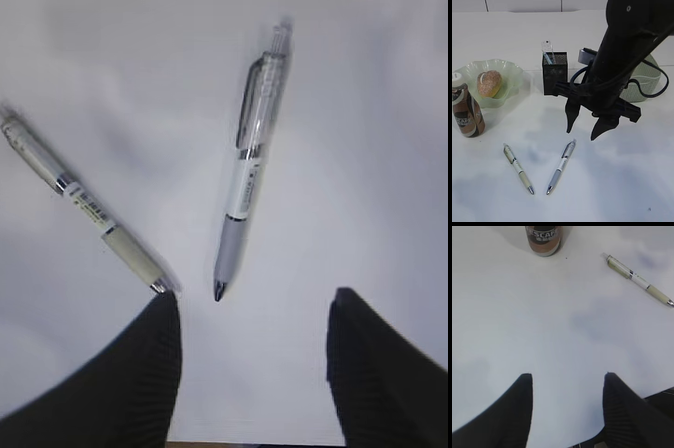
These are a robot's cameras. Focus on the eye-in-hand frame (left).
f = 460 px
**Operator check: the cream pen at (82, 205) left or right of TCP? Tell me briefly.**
To line up with the cream pen at (82, 205), the gripper must shift left.

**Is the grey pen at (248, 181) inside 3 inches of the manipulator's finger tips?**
no

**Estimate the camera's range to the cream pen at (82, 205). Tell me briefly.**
The cream pen at (82, 205) is at a depth of 10.2 inches.

